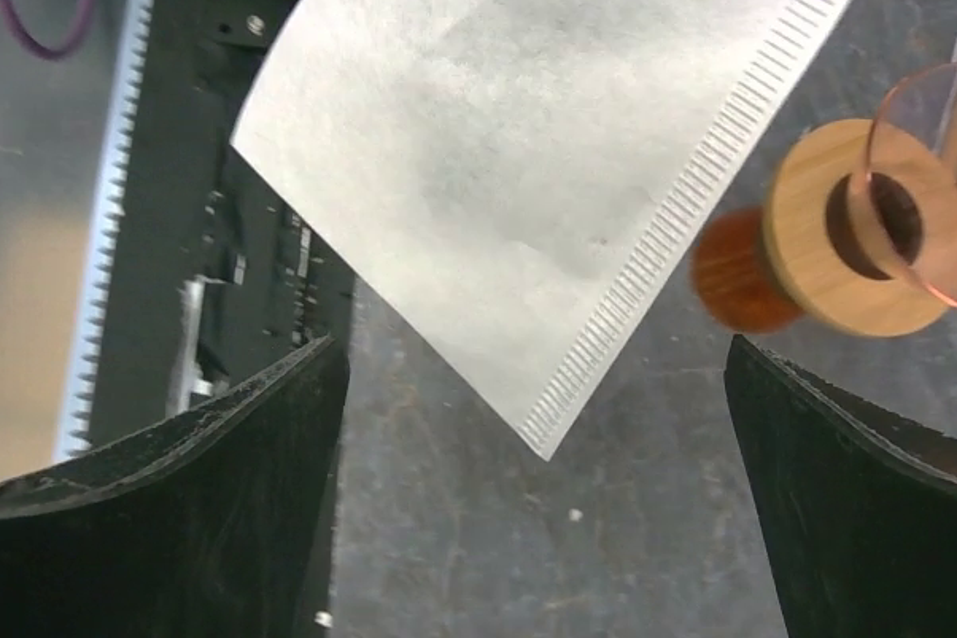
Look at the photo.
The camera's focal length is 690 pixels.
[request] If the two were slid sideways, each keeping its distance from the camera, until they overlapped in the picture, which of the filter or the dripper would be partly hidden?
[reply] the dripper
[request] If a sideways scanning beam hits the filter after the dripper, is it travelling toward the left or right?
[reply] left
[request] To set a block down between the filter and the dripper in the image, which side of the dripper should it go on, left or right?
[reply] left
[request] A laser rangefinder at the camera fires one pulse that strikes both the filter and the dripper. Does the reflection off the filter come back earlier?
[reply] yes
